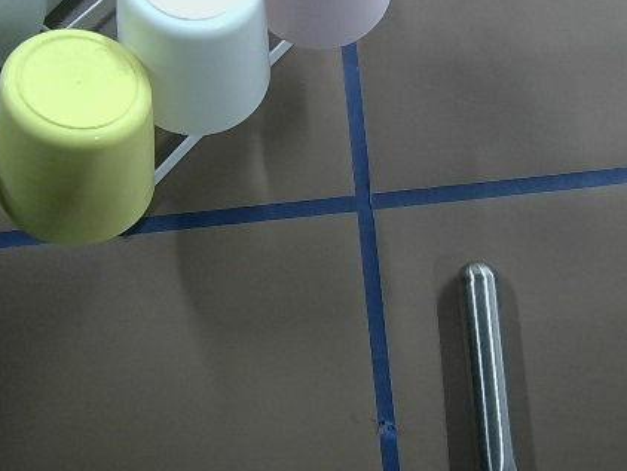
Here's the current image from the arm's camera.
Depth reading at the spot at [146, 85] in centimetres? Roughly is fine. 29 cm
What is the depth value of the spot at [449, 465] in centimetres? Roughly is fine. 40 cm
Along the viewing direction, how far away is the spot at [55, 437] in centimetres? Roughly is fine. 43 cm
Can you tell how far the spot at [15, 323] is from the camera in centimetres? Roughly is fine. 43 cm
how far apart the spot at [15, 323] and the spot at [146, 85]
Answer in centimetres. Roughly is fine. 21 cm
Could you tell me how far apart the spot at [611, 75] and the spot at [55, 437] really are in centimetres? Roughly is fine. 40 cm
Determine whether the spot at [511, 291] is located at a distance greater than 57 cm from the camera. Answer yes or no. no
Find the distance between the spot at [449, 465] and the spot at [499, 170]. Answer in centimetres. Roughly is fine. 18 cm
